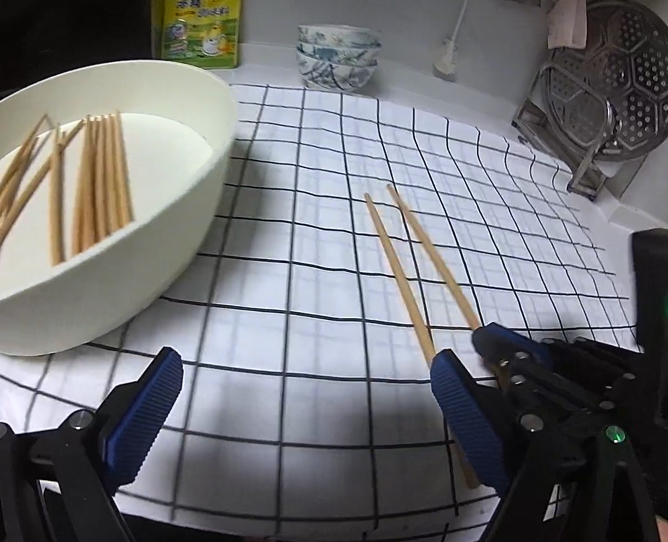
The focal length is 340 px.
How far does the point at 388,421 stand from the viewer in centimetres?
16.9

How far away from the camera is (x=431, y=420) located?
6.82 inches

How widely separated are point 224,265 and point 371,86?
17.15 inches

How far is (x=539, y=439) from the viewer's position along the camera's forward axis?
63mm

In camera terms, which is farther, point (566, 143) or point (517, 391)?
point (566, 143)

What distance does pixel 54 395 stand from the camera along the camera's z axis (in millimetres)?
126

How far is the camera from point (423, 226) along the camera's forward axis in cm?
28.0

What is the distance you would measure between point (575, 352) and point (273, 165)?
0.922ft

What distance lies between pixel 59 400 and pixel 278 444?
0.123 meters

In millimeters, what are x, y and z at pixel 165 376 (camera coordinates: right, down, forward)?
(-53, 34, 93)

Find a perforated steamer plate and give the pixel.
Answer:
(620, 79)

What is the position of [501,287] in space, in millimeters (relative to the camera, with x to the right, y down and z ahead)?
(140, 15, 256)

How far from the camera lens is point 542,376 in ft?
0.445

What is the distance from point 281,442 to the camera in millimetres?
149

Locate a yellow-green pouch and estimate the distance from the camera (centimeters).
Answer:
(201, 22), 38.9 centimeters

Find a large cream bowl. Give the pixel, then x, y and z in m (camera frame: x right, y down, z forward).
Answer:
(176, 249), at (-0.080, -0.011, 0.157)

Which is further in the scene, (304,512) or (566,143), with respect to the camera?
(566,143)

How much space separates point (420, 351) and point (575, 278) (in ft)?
0.745

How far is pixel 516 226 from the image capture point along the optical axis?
321 millimetres

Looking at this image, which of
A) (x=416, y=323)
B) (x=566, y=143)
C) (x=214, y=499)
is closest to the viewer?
(x=214, y=499)
